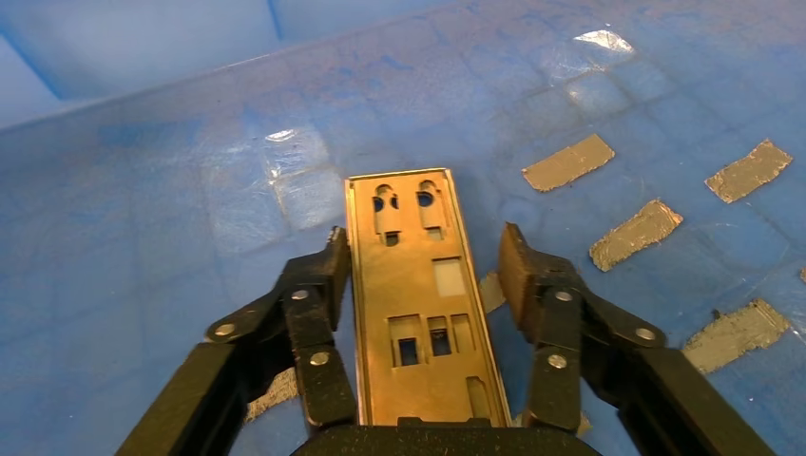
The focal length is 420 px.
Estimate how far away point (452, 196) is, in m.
0.19
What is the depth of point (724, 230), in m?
0.18
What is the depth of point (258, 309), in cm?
11.2
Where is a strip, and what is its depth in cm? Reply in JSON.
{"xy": [656, 220], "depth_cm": 18.7}
